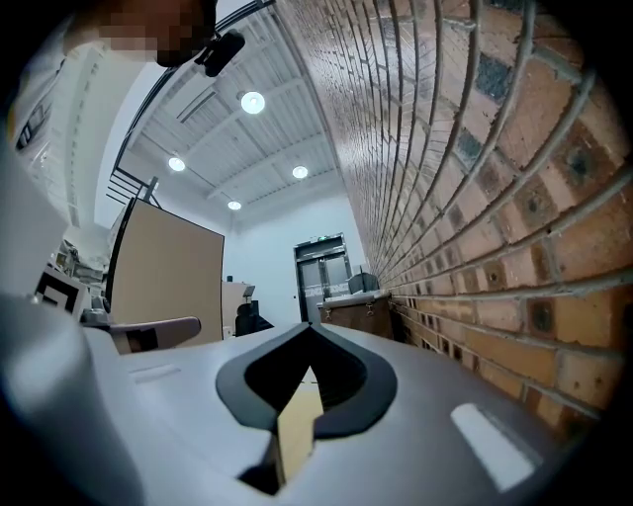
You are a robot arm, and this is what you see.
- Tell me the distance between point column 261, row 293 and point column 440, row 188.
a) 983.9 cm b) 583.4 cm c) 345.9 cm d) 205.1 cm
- b) 583.4 cm
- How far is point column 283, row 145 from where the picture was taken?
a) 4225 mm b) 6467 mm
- a) 4225 mm
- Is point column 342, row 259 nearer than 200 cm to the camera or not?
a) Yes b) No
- b) No
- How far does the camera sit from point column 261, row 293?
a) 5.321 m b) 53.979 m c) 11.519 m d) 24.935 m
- a) 5.321 m
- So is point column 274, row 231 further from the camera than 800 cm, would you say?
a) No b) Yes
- a) No
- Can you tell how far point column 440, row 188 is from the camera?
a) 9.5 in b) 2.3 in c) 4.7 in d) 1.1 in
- a) 9.5 in
